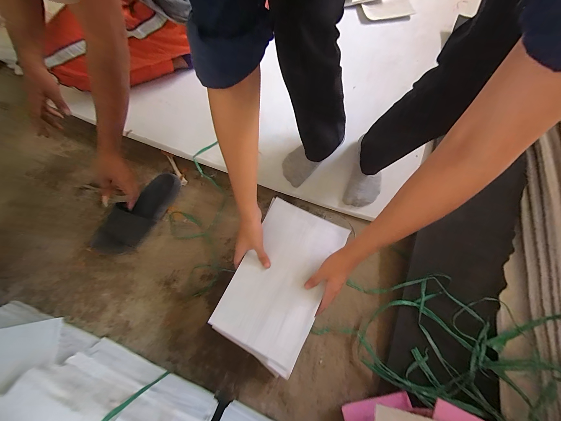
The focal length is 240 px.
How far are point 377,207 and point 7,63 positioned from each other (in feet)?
5.185

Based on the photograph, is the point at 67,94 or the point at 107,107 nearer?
the point at 107,107

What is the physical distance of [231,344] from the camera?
0.555 m

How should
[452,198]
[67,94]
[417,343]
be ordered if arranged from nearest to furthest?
[452,198], [417,343], [67,94]

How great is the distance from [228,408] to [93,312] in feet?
1.355

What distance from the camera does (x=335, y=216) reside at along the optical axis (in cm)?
65.7

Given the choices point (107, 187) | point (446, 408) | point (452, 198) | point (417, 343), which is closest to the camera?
point (452, 198)

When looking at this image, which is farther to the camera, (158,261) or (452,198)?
(158,261)

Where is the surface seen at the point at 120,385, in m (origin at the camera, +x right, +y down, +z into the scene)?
(-0.288, 0.316, 0.426)

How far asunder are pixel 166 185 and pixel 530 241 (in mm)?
925

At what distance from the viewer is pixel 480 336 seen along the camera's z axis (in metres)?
0.473

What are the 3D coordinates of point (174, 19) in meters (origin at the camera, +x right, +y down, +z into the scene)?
(-0.285, -0.515, 0.636)

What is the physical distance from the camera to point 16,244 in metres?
0.723

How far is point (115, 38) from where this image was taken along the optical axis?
495mm

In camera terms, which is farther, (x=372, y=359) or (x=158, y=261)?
(x=158, y=261)

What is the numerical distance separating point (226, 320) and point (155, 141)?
2.281ft

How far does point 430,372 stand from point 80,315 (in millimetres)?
814

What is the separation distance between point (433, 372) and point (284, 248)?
0.387 m

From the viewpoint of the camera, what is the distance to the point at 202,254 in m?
0.638

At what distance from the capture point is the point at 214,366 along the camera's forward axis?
537 millimetres

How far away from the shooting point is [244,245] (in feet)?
1.445

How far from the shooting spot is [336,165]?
68.1 cm

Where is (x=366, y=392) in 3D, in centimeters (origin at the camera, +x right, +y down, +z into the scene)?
(17.9, 37.8, 49.1)
